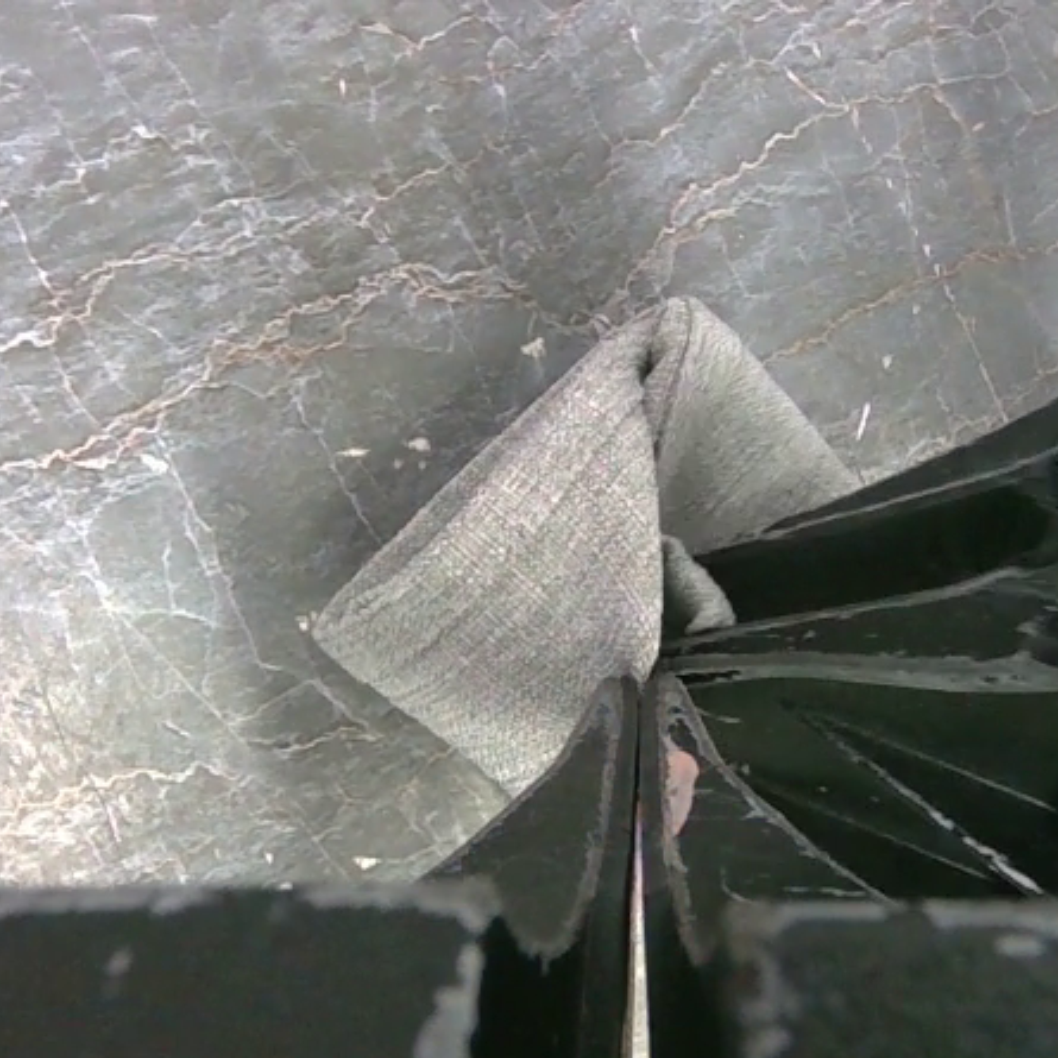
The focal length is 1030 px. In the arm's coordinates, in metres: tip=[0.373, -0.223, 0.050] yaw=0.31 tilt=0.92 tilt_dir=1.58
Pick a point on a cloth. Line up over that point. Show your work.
Cloth: at (662, 457)
Where the gripper would land: (564, 674)
Error right in the picture ≈ 0.009 m
Error up in the picture ≈ 0.037 m
Picture right, in the arm's axes = (cos(yaw), sin(yaw)) = (cos(0.31), sin(0.31)) = (0.952, 0.305)
Picture up, in the arm's axes = (-sin(yaw), cos(yaw)) = (-0.305, 0.952)
Move = error right * picture right + error up * picture up = 0.009 * (0.952, 0.305) + 0.037 * (-0.305, 0.952) = (-0.003, 0.038) m
New position = tip + move = (0.373, -0.223) + (-0.003, 0.038) = (0.370, -0.185) m
Distance to move = sqrt((-0.003)^2 + 0.038^2) = 0.038 m
Lined up before moving (within 0.02 m)? 0.038 >= 0.02, so no
